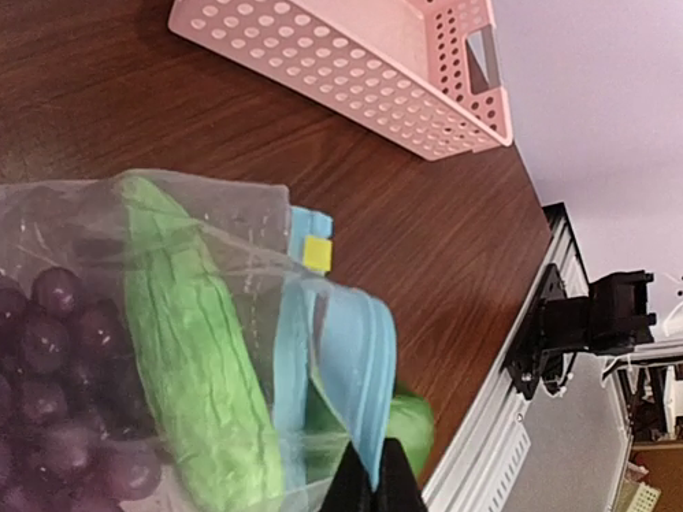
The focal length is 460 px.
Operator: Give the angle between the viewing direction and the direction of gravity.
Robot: 44 deg
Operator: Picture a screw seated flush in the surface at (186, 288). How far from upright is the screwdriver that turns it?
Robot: 29 deg
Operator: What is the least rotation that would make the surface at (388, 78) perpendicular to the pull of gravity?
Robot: 84 deg
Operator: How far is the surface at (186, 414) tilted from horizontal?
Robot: 50 deg
